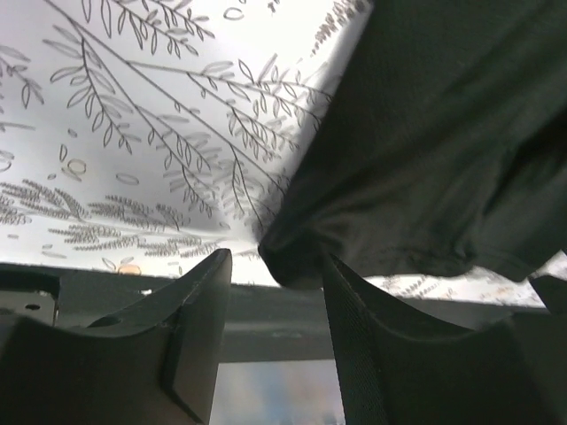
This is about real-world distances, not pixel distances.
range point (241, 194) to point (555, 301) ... 19.4 centimeters.
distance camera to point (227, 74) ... 10.4 centimeters.
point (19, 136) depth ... 10.5 centimeters.
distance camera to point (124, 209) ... 13.7 centimeters.
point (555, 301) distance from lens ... 19.9 centimeters.
